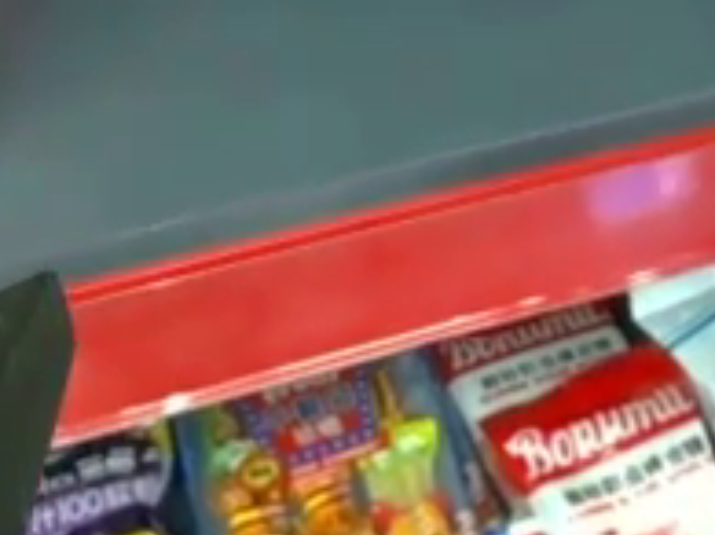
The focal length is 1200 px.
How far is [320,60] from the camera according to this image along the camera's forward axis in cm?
35.2

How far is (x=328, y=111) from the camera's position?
13.24 inches

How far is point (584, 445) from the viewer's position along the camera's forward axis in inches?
26.98

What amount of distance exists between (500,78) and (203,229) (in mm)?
95

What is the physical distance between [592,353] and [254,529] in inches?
9.08

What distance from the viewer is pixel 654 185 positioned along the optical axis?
324 mm

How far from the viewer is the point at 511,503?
2.259 feet

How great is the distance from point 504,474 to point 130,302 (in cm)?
42.5

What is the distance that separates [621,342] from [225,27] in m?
0.436

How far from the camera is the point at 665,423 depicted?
2.255ft

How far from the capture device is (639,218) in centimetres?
32.8

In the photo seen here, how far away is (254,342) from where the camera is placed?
31.7 cm

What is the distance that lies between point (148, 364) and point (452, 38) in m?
0.129

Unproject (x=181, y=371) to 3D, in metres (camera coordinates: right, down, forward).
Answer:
(-0.045, 0.028, 0.316)

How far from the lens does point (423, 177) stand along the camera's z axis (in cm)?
31.9

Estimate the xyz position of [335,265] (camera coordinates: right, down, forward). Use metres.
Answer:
(-0.005, 0.001, 0.314)

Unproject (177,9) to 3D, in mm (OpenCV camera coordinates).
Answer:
(-53, -76, 374)
